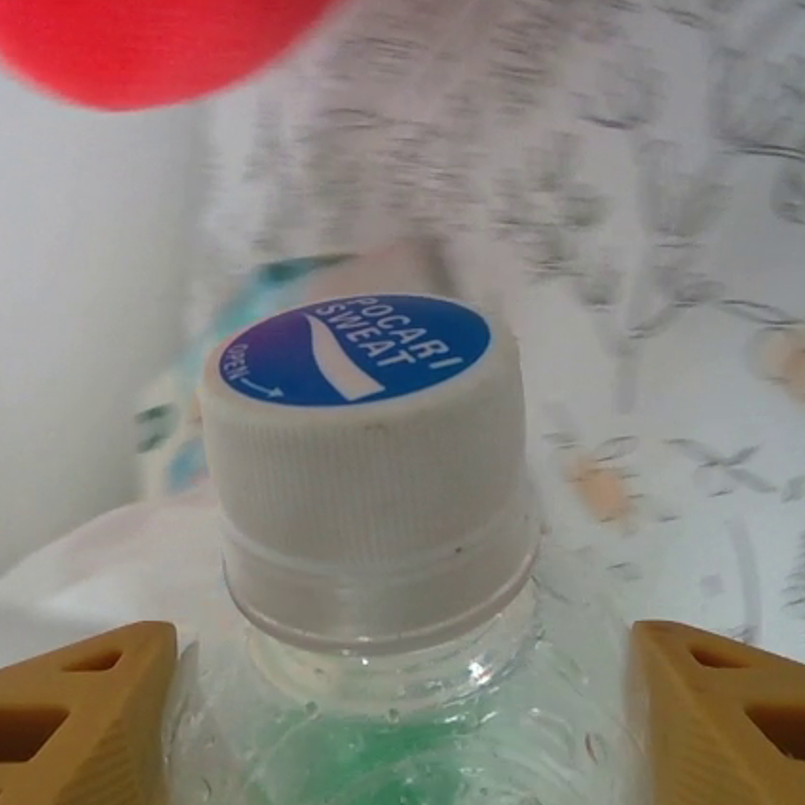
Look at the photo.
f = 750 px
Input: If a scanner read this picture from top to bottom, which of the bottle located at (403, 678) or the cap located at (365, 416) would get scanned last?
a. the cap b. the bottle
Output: b
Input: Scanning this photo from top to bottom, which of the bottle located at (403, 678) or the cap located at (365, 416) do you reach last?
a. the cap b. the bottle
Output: b
